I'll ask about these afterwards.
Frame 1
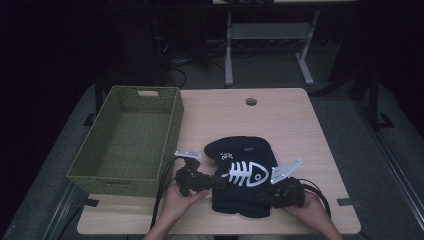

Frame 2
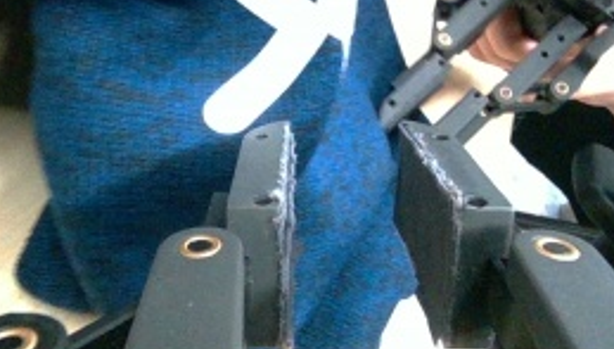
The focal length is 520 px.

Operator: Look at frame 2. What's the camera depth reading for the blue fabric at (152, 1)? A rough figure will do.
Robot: That's 0.12 m.
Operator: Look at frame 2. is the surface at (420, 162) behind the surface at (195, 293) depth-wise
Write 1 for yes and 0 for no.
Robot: 1
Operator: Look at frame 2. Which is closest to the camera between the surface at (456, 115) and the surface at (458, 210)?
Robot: Pretty sure it's the surface at (458, 210).
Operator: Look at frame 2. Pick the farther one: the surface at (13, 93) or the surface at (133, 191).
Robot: I'd go with the surface at (13, 93).
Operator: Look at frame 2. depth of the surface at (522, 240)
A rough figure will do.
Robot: I'd say 0.07 m.
